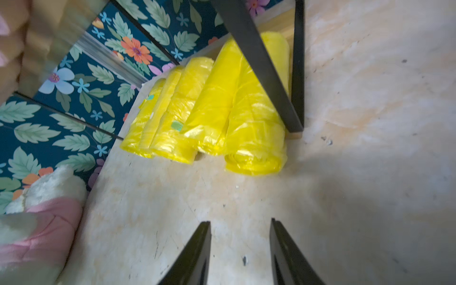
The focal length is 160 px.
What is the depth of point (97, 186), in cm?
39.5
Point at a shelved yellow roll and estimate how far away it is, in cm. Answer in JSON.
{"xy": [171, 145], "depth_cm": 18.2}
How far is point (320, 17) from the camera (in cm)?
21.5
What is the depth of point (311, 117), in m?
0.162
